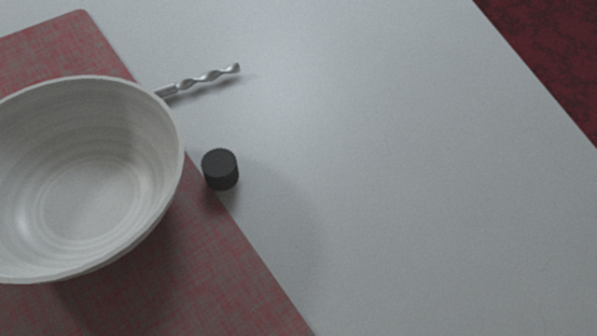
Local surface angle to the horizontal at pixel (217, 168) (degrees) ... 0 deg
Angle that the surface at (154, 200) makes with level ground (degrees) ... 42 deg
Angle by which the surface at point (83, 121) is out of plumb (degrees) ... 38 deg
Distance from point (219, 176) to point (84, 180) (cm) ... 10 cm
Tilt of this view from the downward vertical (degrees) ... 33 deg
